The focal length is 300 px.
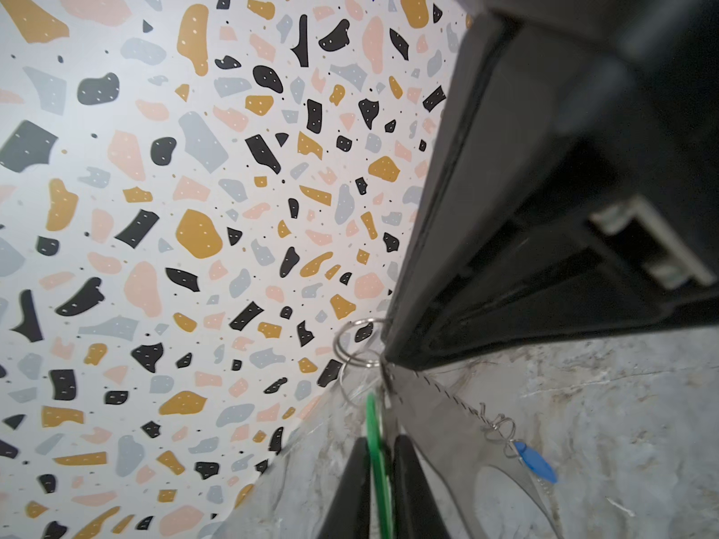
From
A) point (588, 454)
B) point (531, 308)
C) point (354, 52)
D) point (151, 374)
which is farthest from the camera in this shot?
point (354, 52)

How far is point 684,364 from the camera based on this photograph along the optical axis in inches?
9.90

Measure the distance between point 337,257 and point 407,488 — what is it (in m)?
0.499

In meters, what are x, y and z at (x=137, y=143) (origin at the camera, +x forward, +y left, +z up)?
(0.421, 0.287, 0.152)

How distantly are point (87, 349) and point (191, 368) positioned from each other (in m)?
0.128

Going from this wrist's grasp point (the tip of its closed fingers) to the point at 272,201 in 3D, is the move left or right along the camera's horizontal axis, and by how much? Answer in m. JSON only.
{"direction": "left", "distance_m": 0.143}

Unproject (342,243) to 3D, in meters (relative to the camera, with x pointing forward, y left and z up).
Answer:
(0.559, 0.030, 0.042)

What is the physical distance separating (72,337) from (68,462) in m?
0.176

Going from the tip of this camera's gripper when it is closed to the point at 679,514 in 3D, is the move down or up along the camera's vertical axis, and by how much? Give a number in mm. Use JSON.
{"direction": "down", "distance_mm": 117}

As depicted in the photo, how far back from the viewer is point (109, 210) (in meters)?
0.420

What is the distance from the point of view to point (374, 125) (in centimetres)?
54.2

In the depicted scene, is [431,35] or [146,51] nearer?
[146,51]

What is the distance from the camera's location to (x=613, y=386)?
0.910 feet

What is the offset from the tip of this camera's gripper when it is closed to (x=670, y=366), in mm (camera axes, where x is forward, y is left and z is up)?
(166, -285, -29)

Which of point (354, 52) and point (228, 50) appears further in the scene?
point (354, 52)

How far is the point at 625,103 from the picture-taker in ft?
0.096

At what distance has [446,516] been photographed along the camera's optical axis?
0.248 metres

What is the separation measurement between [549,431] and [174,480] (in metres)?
0.575

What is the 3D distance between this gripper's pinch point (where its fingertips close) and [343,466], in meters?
0.411

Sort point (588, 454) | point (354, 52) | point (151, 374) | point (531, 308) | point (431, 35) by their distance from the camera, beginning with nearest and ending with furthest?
point (531, 308)
point (588, 454)
point (151, 374)
point (354, 52)
point (431, 35)

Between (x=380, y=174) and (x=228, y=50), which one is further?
(x=380, y=174)

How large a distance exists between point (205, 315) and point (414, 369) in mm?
472

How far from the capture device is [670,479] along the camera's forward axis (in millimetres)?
215

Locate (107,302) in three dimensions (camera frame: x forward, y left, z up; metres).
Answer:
(0.434, 0.342, -0.043)

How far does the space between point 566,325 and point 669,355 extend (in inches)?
12.64

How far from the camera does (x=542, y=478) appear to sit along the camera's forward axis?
267 mm

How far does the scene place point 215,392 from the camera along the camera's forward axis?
0.513m
